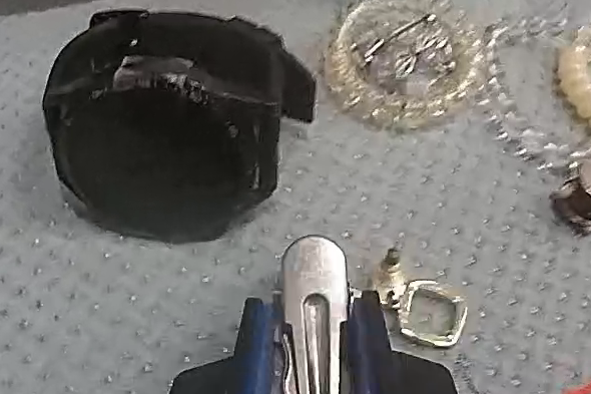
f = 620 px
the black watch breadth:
2.2in
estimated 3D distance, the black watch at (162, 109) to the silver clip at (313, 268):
1.8in
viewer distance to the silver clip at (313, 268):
4.9in
